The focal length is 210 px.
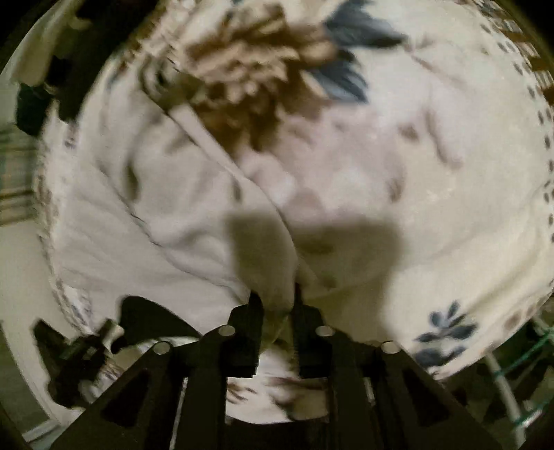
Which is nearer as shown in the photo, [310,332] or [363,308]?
[310,332]

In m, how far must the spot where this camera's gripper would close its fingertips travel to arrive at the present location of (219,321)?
0.059

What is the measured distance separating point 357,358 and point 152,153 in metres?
0.154

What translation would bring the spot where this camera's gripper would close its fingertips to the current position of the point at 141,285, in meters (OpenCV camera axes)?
(-0.124, 0.014, 0.034)

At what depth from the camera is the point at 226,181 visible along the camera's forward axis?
4.58 inches

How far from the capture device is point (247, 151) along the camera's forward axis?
0.415 ft

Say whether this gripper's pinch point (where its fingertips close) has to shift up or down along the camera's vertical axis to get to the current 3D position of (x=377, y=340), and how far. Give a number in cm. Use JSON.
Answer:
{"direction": "down", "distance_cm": 4.1}

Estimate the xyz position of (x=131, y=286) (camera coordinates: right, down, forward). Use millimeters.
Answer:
(-139, 54, 166)

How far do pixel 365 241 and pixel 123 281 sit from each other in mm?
213

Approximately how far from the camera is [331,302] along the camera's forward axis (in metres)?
0.130

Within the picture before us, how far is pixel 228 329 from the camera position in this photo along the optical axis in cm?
8.0

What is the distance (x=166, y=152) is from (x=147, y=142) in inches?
0.75

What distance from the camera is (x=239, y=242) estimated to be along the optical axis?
0.369 ft

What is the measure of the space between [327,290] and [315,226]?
0.137 ft

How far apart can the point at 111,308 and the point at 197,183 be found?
191mm

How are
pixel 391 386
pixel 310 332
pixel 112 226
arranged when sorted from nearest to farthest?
pixel 391 386 → pixel 310 332 → pixel 112 226

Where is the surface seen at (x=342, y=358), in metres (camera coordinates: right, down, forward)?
(0.023, 0.045, 0.062)

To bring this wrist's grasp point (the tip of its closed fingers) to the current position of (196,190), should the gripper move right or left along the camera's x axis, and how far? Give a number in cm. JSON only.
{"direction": "left", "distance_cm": 4.6}

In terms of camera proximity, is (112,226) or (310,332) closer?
(310,332)

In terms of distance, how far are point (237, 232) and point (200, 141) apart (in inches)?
2.43

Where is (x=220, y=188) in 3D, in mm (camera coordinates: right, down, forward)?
(-31, -23, 115)

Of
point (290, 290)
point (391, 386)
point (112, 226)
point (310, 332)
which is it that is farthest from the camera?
point (112, 226)

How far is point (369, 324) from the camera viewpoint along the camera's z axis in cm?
12.5

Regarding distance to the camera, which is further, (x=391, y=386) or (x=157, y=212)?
(x=157, y=212)

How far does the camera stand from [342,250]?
125 mm

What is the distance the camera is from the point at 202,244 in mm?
119

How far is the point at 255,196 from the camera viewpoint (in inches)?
4.58
